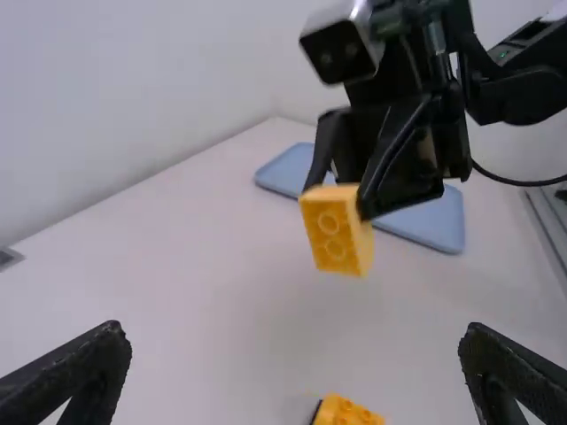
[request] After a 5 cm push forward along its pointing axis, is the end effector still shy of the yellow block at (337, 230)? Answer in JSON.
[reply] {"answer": true}
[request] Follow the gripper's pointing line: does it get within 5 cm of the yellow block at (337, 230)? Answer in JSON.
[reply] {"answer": true}
